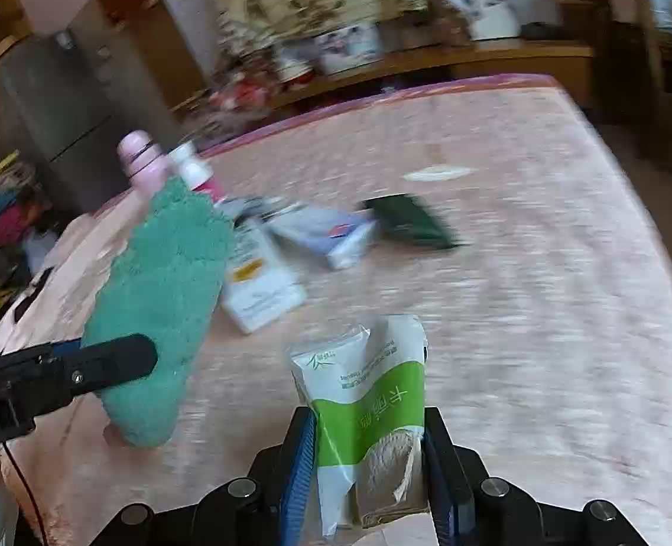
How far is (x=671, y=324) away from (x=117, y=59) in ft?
8.494

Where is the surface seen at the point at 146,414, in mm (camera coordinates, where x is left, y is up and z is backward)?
(86, -59, -138)

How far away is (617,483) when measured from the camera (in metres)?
0.103

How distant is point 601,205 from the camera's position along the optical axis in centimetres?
23.6

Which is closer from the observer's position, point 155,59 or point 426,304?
point 426,304

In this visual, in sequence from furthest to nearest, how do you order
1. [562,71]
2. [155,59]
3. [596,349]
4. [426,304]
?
[155,59]
[562,71]
[426,304]
[596,349]

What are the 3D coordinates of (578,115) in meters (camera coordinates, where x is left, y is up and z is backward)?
(-0.315, 0.226, -0.378)

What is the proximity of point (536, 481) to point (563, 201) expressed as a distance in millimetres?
225

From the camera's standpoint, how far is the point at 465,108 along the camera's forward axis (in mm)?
484

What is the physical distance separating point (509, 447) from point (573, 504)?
4.2 cm

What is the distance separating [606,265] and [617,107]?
1.552 meters

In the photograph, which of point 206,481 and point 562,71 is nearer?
point 206,481

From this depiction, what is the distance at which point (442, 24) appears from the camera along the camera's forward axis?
3.790 feet

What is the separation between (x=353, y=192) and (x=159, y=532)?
35.9 centimetres

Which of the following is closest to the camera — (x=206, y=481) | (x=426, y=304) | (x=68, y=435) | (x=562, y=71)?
(x=206, y=481)

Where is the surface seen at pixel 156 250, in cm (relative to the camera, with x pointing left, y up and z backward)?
(7.6, 1.2, -14.2)

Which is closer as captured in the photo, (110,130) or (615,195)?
(615,195)

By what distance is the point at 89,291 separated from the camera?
0.522m

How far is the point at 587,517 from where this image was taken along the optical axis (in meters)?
0.050

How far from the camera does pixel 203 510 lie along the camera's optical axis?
0.061 m

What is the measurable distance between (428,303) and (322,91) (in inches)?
55.94

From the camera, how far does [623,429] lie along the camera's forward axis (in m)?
0.120

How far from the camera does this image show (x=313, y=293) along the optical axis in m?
0.278
